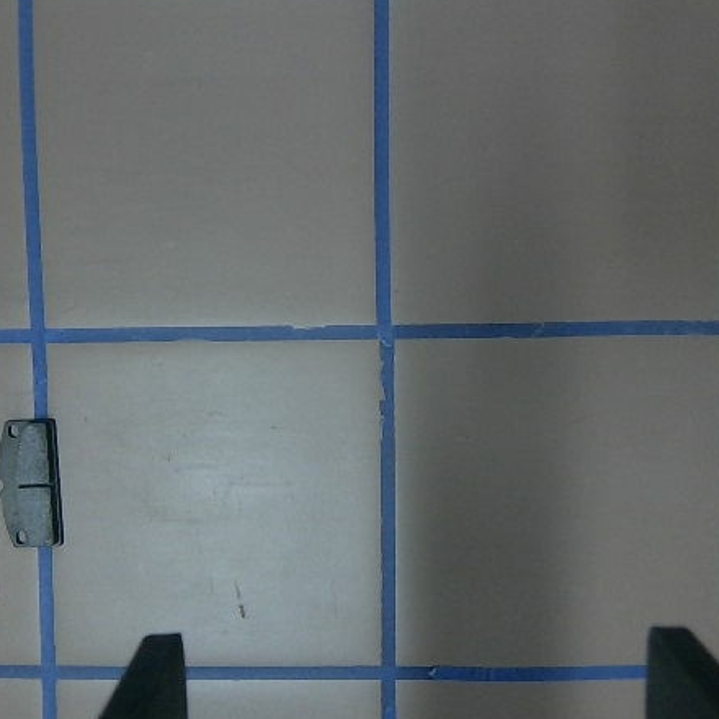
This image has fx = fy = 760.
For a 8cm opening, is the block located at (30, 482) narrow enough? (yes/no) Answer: yes
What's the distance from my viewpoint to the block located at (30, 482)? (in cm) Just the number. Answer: 52.1
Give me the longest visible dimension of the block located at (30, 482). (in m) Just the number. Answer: 0.090
